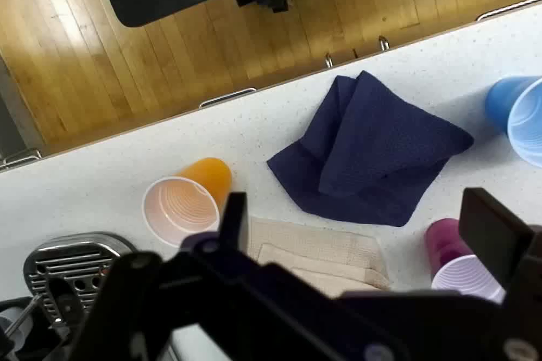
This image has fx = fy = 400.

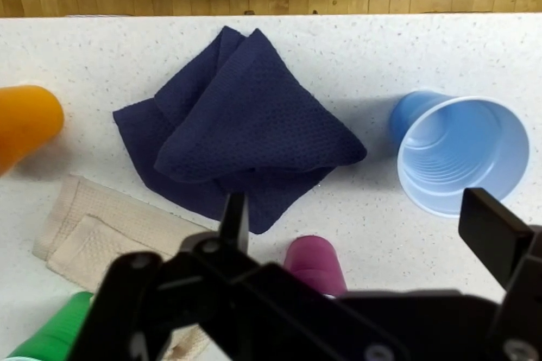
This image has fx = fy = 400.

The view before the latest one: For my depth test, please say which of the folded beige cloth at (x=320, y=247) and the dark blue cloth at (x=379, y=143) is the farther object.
the folded beige cloth
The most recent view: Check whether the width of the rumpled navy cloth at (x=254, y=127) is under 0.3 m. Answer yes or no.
yes
